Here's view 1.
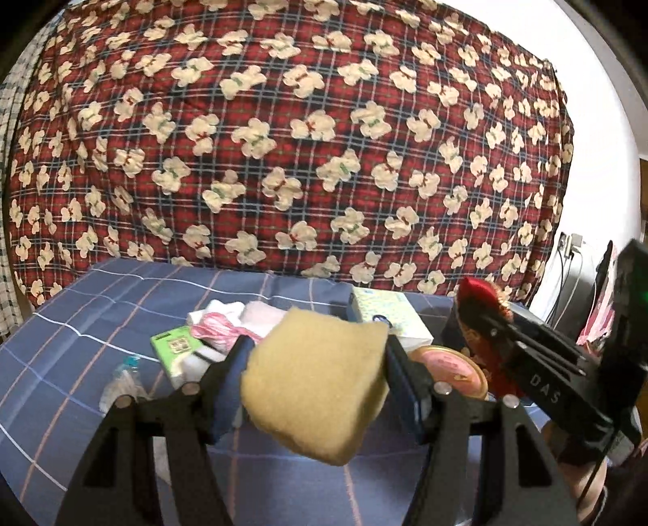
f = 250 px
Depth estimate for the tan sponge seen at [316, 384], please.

The depth of the tan sponge seen at [316, 384] is 9 centimetres.

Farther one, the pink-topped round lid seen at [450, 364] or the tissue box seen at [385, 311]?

Of the two, the pink-topped round lid seen at [450, 364] and the tissue box seen at [385, 311], the farther is the tissue box.

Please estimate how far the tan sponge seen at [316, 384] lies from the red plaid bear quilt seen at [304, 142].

distance from the tan sponge seen at [316, 384] to the red plaid bear quilt seen at [304, 142] is roughly 40 centimetres

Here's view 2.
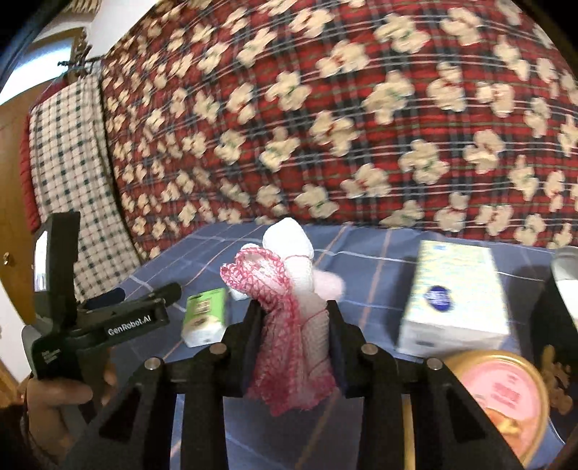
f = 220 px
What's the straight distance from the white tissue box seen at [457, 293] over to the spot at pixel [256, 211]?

The white tissue box seen at [457, 293] and the spot at pixel [256, 211] are 43 centimetres apart.

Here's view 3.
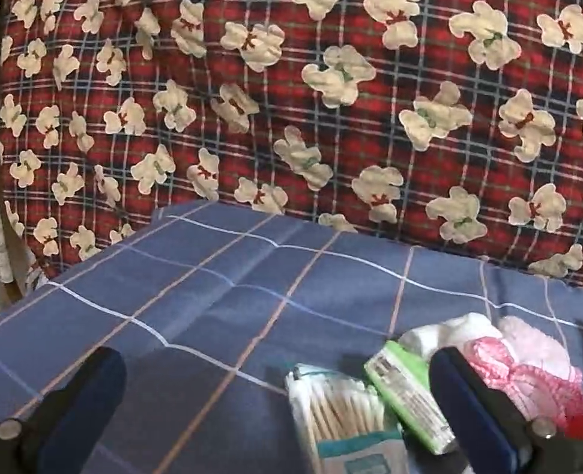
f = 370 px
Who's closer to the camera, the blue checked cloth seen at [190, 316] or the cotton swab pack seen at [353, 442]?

Of the blue checked cloth seen at [190, 316] and the cotton swab pack seen at [353, 442], the lower depth value goes to the cotton swab pack.

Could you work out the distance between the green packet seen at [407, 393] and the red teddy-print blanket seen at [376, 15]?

The segment joining the green packet seen at [407, 393] and the red teddy-print blanket seen at [376, 15] has a length of 34 centimetres.

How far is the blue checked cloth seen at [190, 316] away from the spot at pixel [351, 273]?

As the crow flies, the blue checked cloth seen at [190, 316] to the spot at pixel [351, 273] is 16 centimetres.

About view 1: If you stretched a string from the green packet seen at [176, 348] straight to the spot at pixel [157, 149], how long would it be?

The straight-line distance between the green packet seen at [176, 348] and the spot at pixel [157, 149] is 36 centimetres.

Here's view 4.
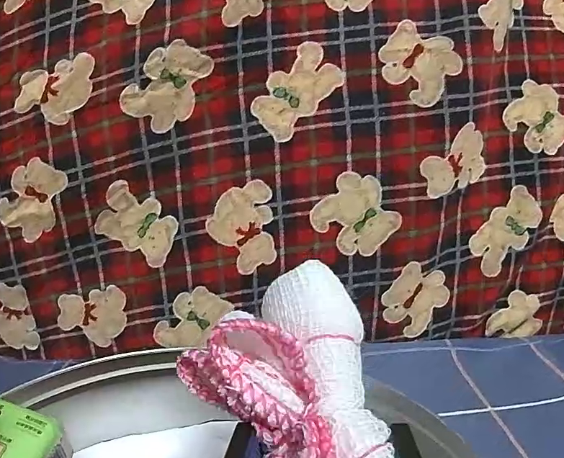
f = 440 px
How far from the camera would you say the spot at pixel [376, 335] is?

Seen from the camera, the spot at pixel [376, 335] lies at a depth of 40 centimetres.

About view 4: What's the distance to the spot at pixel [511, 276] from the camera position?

The distance between the camera and the spot at pixel [511, 276] comes out to 39 centimetres.

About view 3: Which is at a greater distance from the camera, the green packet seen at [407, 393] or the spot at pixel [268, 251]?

Of the green packet seen at [407, 393] and the spot at pixel [268, 251], the more distant from the viewpoint is the spot at pixel [268, 251].

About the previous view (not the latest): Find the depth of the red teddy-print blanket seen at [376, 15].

In camera coordinates, the red teddy-print blanket seen at [376, 15] has a depth of 32 centimetres.

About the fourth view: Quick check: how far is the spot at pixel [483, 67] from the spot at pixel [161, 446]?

The estimated distance from the spot at pixel [161, 446] to the spot at pixel [483, 67] is 39 centimetres.

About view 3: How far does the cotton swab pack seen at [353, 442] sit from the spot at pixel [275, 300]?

The estimated distance from the cotton swab pack seen at [353, 442] to the spot at pixel [275, 300] is 17 centimetres.

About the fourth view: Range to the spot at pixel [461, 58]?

Along the camera's viewing axis, the spot at pixel [461, 58] is 34 centimetres out.

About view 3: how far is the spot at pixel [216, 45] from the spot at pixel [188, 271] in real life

Measured point to point, the spot at pixel [188, 271] and the spot at pixel [216, 45] are 27 centimetres apart.

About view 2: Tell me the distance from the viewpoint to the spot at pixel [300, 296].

The distance between the camera and the spot at pixel [300, 296] comes out to 11 centimetres.

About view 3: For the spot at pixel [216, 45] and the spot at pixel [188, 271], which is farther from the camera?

When the spot at pixel [216, 45] and the spot at pixel [188, 271] are compared by camera distance, the farther is the spot at pixel [216, 45].

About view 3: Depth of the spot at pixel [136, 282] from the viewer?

The camera sees the spot at pixel [136, 282] at a depth of 30 centimetres.

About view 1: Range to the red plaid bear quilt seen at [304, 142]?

From the look of it, the red plaid bear quilt seen at [304, 142] is 38 centimetres from the camera.

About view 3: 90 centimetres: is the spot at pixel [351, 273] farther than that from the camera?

No

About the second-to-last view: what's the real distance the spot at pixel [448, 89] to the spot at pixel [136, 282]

As the crow flies, the spot at pixel [448, 89] to the spot at pixel [136, 282] is 35 centimetres.

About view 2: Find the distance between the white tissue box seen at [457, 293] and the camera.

The z-distance from the camera to the white tissue box seen at [457, 293] is 14 centimetres.

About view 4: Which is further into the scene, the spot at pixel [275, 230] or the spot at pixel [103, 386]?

Given the spot at pixel [275, 230] and the spot at pixel [103, 386], the farther one from the lens is the spot at pixel [275, 230].

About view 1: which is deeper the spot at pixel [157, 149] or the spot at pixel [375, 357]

Of the pair the spot at pixel [157, 149] and the spot at pixel [375, 357], the one farther out is the spot at pixel [157, 149].

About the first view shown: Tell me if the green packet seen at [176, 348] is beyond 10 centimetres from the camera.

Yes

